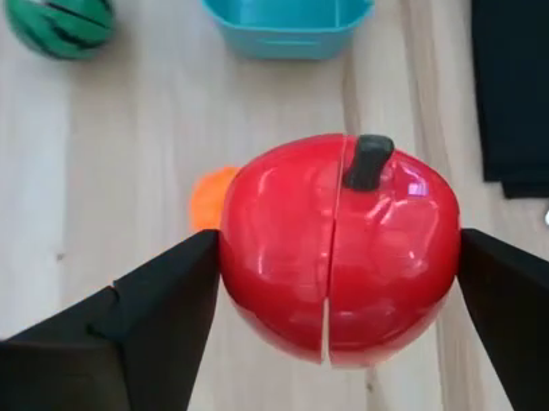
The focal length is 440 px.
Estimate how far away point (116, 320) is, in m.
0.063
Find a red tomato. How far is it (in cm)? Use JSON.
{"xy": [340, 247], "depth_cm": 8.6}
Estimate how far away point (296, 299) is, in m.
0.086
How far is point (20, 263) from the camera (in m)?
0.271
